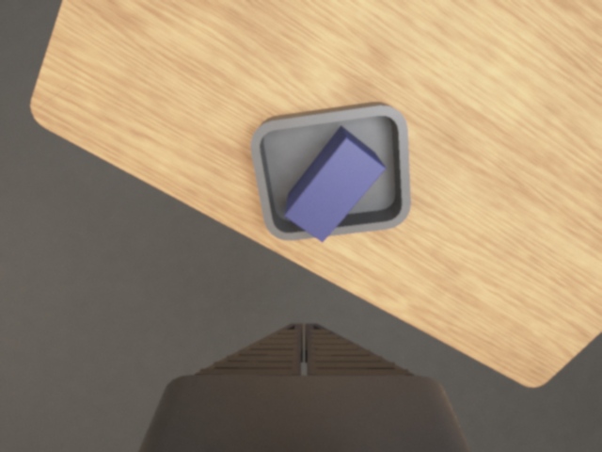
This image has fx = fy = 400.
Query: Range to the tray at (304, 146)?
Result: The depth is 36.0 cm.
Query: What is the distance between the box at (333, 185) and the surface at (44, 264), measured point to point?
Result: I get 31.5 cm.
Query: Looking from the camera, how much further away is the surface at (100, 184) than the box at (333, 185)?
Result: It's 7.0 cm deeper.
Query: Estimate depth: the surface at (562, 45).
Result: Depth: 32.8 cm.
